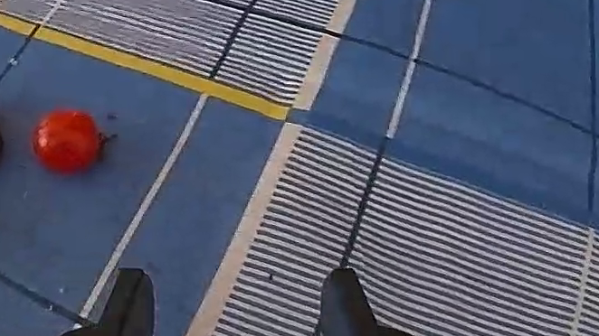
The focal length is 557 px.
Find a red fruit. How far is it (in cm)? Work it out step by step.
Position in the image: (67, 139)
Opposite edges: (43, 166), (93, 117)
Apparent size = √((93 − 43)² + (166 − 117)²) = 70 px
Real size ≈ 2.7 cm
Depth = focal length × real size ÷ apparent size = 557 × 2.7 ÷ 70 = 21.5 cm
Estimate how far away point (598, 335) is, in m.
0.170
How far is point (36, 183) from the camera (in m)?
0.215
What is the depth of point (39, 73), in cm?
24.6
